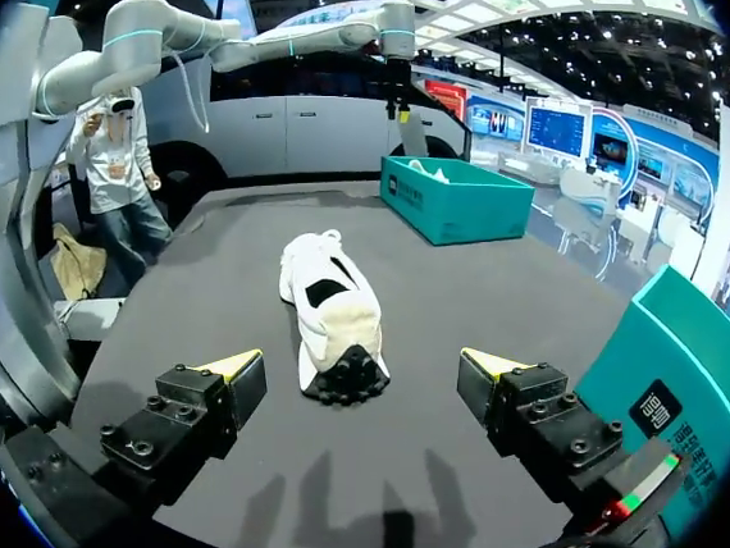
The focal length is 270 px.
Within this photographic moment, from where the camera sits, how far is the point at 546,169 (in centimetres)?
510.2

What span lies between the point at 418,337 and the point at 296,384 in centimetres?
16.3

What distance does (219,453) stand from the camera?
0.07 meters

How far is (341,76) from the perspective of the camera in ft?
7.09

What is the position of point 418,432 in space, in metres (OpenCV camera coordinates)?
(0.051, 0.152, 0.225)

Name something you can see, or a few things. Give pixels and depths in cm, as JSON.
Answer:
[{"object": "shoe", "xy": [332, 310], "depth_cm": 21.0}]

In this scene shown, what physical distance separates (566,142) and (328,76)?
5.82 meters

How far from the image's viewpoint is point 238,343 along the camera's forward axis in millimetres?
306

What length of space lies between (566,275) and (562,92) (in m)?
7.59

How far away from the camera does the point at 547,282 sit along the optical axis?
1.514 feet

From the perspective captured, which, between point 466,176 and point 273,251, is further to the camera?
point 466,176

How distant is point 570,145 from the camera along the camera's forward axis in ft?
14.67

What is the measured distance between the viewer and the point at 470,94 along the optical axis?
15.714 ft

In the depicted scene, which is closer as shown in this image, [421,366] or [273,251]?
[421,366]

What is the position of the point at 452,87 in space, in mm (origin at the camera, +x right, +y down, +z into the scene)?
(1969, -4088, 4759)

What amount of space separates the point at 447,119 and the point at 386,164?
251.1cm

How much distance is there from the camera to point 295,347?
312 millimetres
